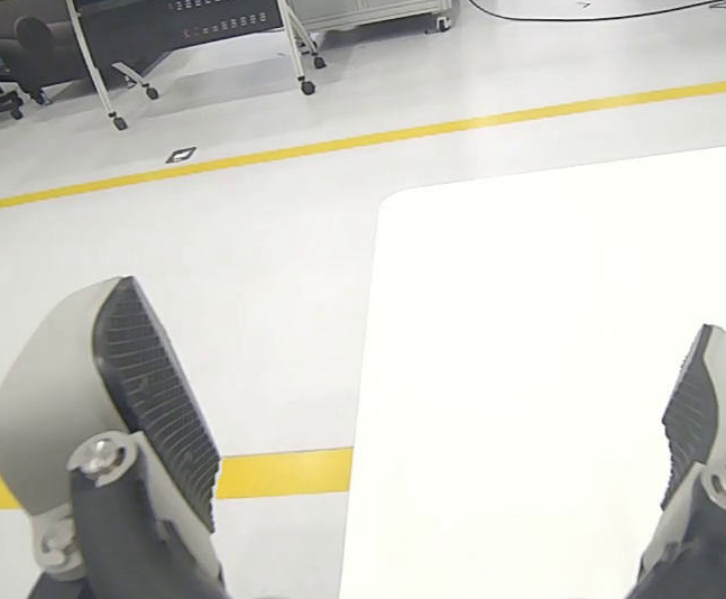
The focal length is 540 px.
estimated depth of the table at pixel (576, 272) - 395 millimeters
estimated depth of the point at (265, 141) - 2461 millimeters
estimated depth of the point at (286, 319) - 1557 millimeters
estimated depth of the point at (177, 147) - 2669 millimeters
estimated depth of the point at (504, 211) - 474 millimeters
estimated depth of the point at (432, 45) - 2803 millimeters
